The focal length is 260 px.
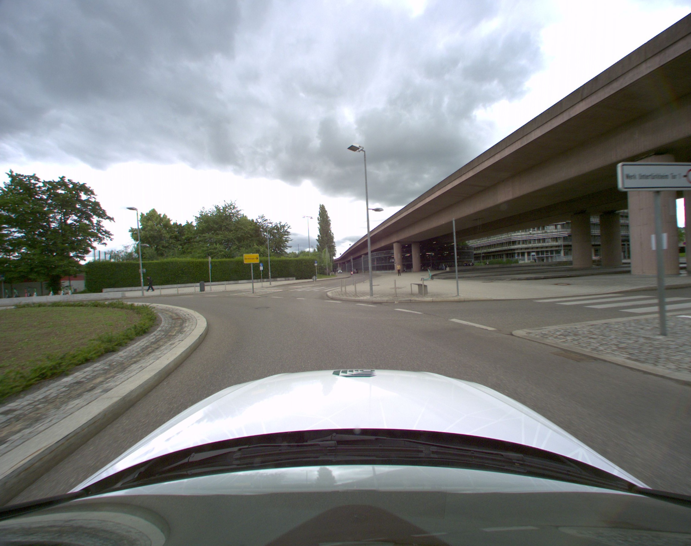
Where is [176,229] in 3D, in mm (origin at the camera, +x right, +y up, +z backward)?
(-32737, 7728, -48552)

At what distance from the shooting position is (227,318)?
10.2m

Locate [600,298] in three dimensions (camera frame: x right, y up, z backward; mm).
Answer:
(9694, -1018, -10025)

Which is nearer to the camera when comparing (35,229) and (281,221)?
(35,229)

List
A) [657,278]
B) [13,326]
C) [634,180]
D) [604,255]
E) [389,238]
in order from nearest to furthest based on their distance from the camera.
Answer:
[634,180], [13,326], [657,278], [604,255], [389,238]

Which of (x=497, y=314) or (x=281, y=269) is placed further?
(x=281, y=269)

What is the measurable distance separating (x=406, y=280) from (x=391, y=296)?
14.7 metres

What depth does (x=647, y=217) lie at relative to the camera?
16270 millimetres

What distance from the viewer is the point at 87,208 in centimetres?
3559

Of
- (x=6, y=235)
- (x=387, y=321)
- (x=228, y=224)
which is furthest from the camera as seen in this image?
(x=228, y=224)

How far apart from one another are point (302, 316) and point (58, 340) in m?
6.36

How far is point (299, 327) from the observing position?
7.59 m

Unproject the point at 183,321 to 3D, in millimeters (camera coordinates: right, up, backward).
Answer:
(-5908, -1731, -9121)

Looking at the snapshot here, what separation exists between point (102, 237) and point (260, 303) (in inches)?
1390

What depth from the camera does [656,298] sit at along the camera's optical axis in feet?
29.4

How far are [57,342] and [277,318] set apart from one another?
17.8 ft

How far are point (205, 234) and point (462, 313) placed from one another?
4575 centimetres

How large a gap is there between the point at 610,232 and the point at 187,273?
59.4 metres

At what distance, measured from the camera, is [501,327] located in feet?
21.2

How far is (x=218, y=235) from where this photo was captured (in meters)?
44.7

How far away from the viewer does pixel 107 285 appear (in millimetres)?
32970

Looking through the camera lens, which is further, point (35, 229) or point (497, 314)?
point (35, 229)

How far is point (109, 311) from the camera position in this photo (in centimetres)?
1234
